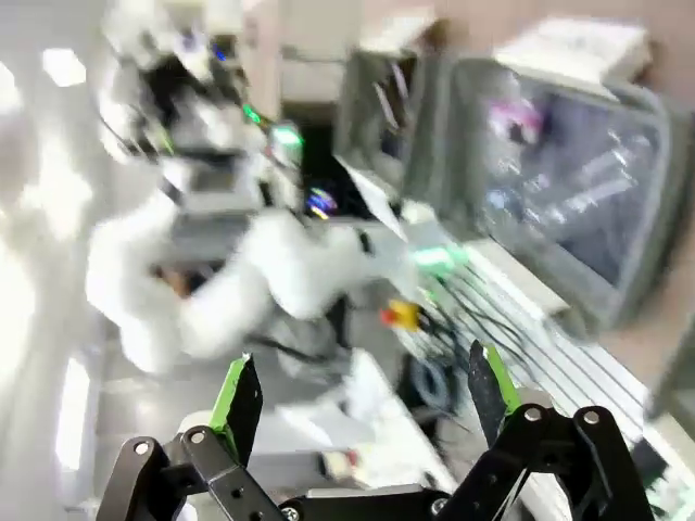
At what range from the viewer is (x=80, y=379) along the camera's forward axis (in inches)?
100.98

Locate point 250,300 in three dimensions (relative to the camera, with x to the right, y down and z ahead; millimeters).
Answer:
(-186, 59, 698)

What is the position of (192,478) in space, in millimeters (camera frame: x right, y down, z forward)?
(-43, 57, 90)

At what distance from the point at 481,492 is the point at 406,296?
31.90 inches

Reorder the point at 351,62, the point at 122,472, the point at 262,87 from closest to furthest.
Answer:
1. the point at 122,472
2. the point at 351,62
3. the point at 262,87

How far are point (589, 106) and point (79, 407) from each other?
342.0 cm

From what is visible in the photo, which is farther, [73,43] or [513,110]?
[73,43]

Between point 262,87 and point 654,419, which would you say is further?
point 262,87

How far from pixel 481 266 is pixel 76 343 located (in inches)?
131.36

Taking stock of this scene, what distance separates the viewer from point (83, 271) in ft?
9.742

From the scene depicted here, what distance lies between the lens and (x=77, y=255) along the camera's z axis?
286.3 cm

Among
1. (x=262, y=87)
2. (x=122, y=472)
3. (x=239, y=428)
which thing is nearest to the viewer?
(x=122, y=472)

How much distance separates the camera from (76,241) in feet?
9.391

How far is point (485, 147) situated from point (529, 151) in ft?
0.213

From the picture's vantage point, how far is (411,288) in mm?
849

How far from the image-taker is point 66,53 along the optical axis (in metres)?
2.333

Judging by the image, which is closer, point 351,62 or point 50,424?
point 351,62

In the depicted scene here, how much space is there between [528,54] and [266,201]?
1485 millimetres

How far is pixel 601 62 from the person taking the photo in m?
0.233

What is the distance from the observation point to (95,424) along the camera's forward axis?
2530mm

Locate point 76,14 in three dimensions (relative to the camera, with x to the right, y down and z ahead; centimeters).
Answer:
(-244.3, -223.8, 232.4)

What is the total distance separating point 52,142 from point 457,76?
127.51 inches

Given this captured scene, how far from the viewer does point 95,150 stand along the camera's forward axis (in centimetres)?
327.8
